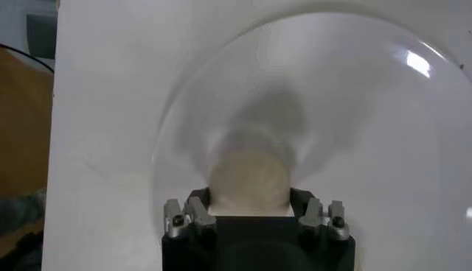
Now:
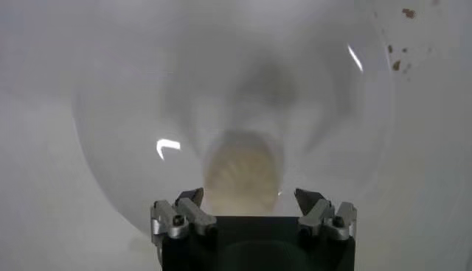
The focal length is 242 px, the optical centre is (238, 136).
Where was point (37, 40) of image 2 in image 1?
[118, 114]
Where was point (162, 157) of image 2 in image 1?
hidden
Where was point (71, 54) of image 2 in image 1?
[148, 127]
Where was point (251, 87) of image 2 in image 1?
[328, 163]
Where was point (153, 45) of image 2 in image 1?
[230, 121]
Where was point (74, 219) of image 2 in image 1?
out of view
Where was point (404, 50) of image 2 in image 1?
out of view
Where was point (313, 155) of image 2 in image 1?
[394, 237]
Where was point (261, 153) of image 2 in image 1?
hidden
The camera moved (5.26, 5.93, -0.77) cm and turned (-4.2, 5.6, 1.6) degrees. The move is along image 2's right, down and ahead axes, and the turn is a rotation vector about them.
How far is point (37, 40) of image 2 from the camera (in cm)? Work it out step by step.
In image 1: (118, 114)
Lens distortion: small
Without the rotation = (118, 114) rotated by (4.2, -5.6, -1.6) degrees = (85, 98)
Shift in y = 98 − 40 = 58 px
Pixels from centre = 98 − 136 = -38 px
Depth = (focal length × move down − pixels from centre × move ahead) ÷ shift = (242 × 5.93 − (-38) × (-0.77)) ÷ 58 = (1435.06 − 29.26) ÷ 58 = 1405.8 ÷ 58 = 24.2 cm
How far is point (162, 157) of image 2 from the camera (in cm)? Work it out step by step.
In image 1: hidden, so can't triangulate
Estimated depth ≈ 26.0 cm
